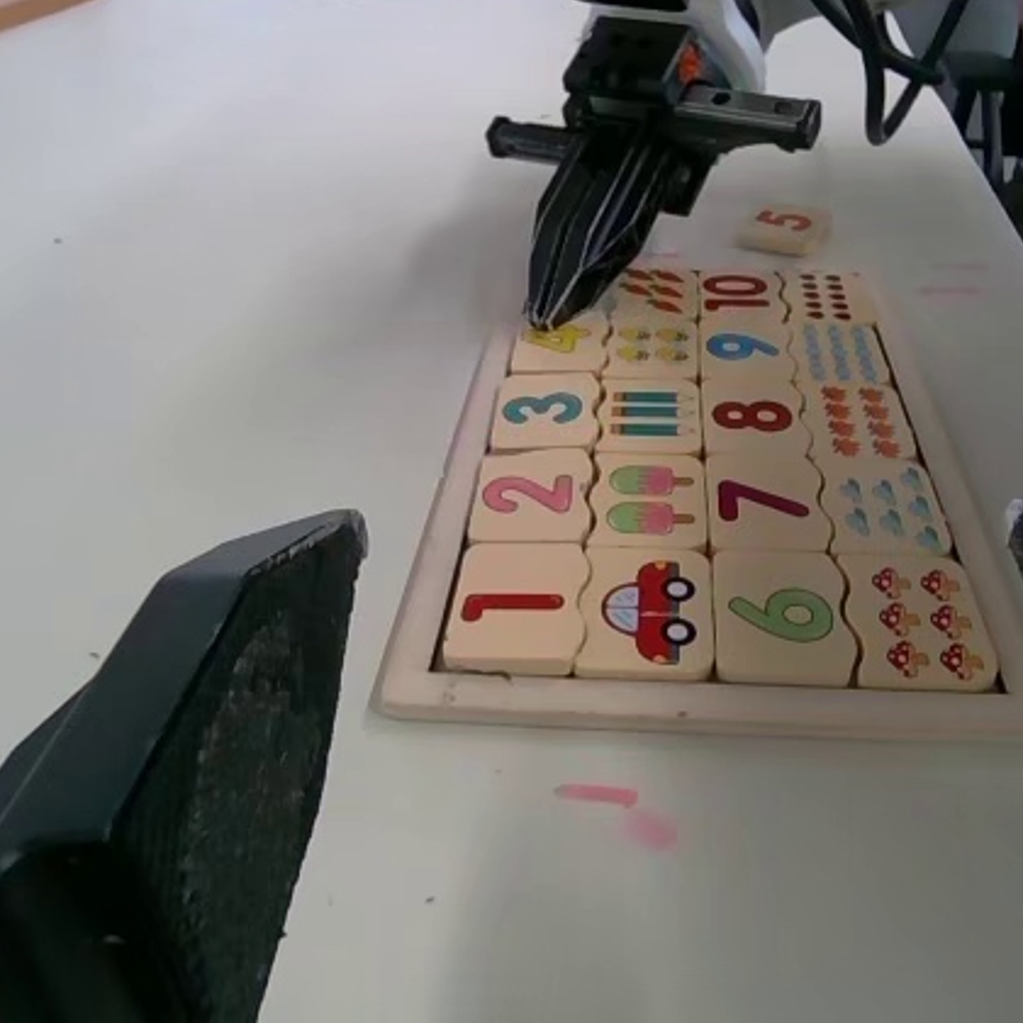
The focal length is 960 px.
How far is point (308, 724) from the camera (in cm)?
8.4
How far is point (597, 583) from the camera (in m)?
0.209
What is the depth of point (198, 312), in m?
0.315
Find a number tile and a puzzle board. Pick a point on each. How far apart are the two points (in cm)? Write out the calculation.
Number tile: at (780, 627), depth ≈ 19.9 cm
Puzzle board: at (705, 522), depth ≈ 22.6 cm
Difference in the image plane ≈ 2.3 cm
Depth difference = 22.6 − 19.9 = 2.7 cm
Straight-line distance = √(difference in the image plane² + depth difference²) = √(2.3² + 2.7²) = 3.5 cm
